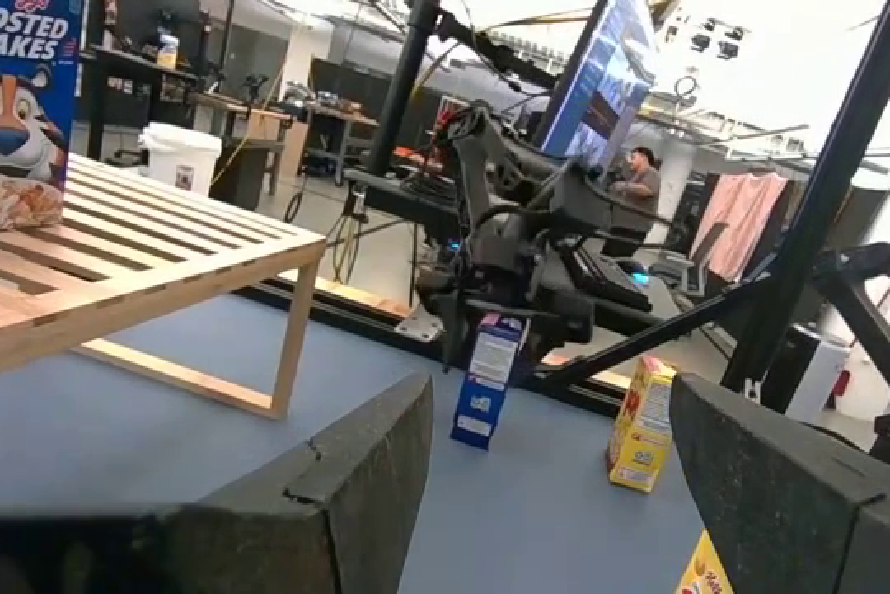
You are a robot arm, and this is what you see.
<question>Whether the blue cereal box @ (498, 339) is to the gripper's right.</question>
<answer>no</answer>
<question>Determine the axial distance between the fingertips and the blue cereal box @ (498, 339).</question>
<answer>14.7 in</answer>
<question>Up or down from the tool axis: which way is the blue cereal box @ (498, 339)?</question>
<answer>down</answer>
